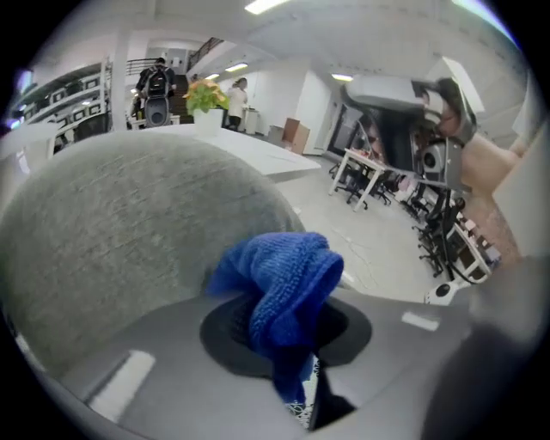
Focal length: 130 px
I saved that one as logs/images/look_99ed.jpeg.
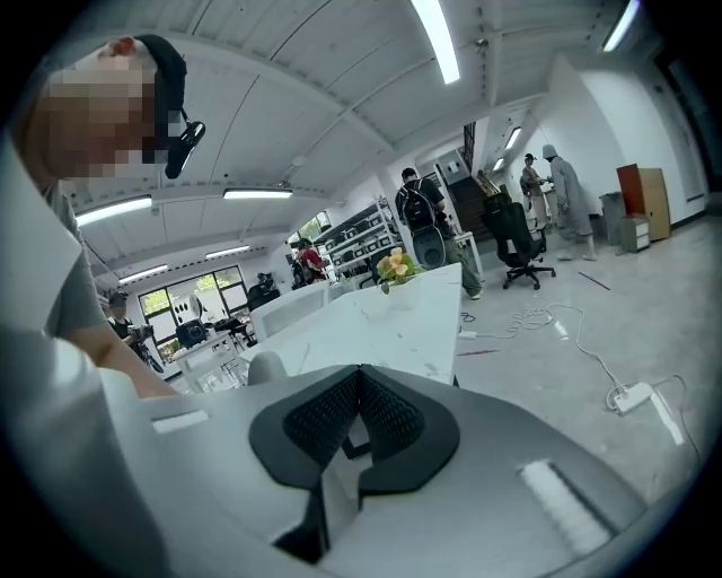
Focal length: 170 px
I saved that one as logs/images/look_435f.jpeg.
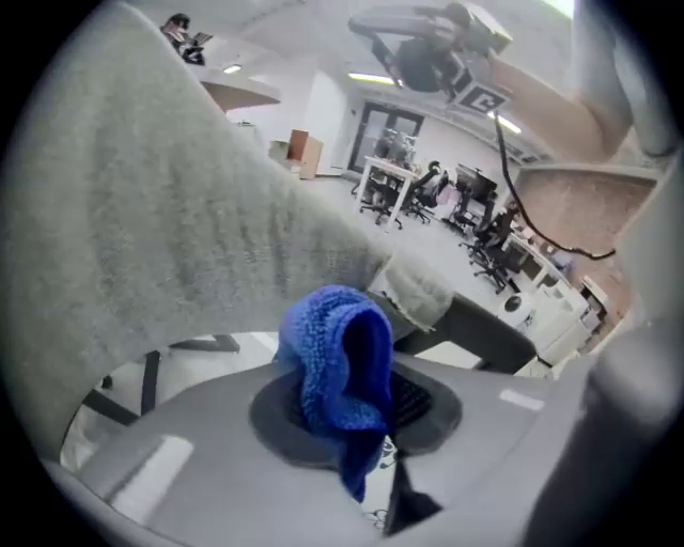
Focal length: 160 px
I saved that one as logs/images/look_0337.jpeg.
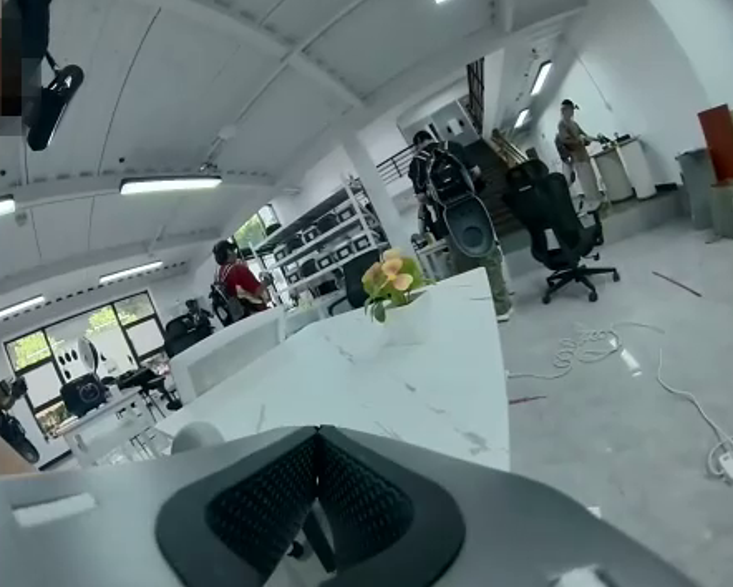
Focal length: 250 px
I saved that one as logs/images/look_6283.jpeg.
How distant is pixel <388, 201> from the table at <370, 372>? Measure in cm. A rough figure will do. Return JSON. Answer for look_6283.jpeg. {"result_cm": 327}
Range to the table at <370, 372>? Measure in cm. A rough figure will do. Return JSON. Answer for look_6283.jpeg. {"result_cm": 36}
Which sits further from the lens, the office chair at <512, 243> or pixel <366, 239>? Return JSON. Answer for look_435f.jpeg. {"result": "pixel <366, 239>"}
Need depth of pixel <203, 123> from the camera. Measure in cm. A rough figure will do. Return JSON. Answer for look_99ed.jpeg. {"result_cm": 24}
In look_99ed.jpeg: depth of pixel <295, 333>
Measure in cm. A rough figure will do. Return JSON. {"result_cm": 7}
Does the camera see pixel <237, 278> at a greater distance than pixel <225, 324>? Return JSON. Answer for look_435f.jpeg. {"result": true}
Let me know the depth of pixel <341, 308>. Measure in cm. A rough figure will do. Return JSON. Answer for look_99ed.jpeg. {"result_cm": 7}
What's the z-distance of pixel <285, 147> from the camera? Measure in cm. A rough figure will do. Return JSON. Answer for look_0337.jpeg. {"result_cm": 274}
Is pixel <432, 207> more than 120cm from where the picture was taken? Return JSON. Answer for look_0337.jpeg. {"result": true}
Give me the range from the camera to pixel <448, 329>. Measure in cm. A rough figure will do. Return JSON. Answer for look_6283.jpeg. {"result_cm": 40}
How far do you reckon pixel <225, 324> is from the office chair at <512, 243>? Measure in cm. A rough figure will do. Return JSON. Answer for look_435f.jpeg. {"result_cm": 391}
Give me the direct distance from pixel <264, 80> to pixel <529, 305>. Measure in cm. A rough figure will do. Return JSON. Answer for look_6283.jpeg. {"result_cm": 324}
